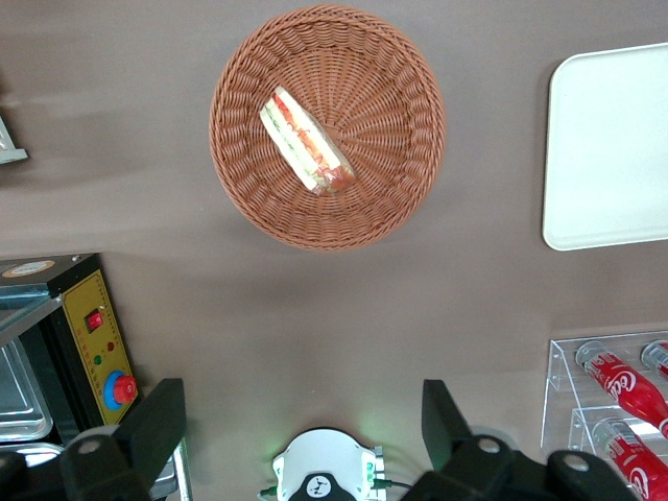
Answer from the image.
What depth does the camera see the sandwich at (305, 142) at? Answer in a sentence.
It's roughly 46.1cm from the lens.
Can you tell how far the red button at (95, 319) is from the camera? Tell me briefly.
Somewhere near 58.9cm.
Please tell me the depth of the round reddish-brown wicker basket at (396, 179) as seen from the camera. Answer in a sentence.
I'd say 55.3cm.
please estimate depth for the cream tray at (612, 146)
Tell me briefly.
55.5cm, roughly.
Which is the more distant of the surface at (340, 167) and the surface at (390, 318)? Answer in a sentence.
The surface at (390, 318), it's more distant.
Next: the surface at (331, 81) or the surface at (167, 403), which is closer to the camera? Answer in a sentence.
That's the surface at (167, 403).
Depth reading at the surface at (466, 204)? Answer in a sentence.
Its depth is about 58.4cm.
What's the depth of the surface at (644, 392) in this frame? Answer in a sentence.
The depth is 55.7cm.
